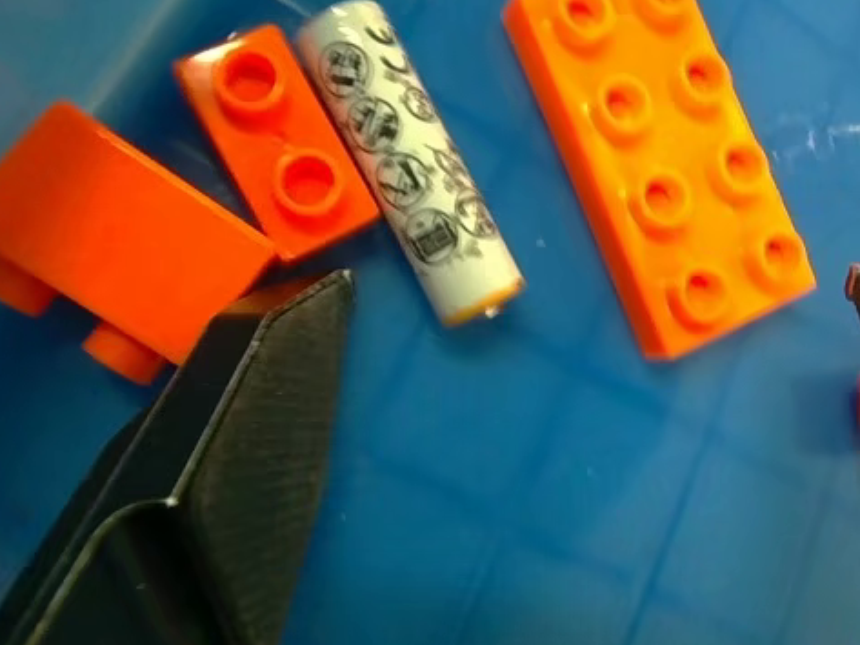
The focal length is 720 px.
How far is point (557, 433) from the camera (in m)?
0.11
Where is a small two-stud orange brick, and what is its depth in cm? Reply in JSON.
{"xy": [273, 140], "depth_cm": 9.6}
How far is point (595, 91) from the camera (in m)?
0.11
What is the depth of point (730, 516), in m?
0.12
